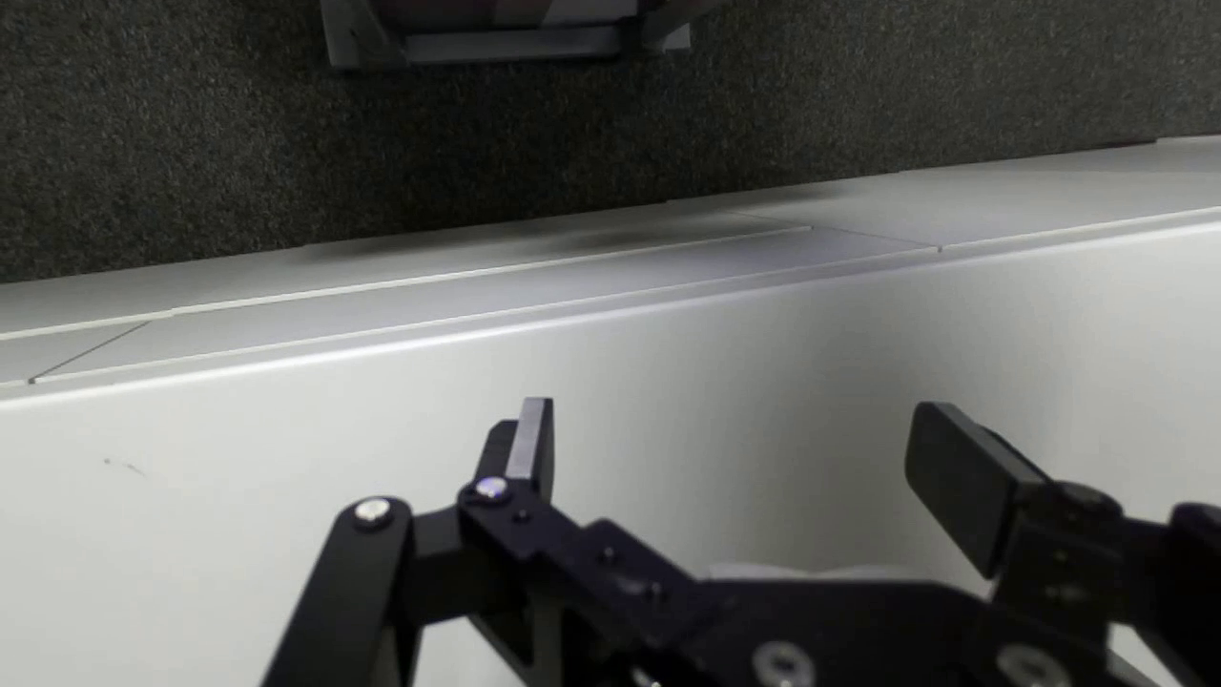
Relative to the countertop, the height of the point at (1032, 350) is 0.000 m.
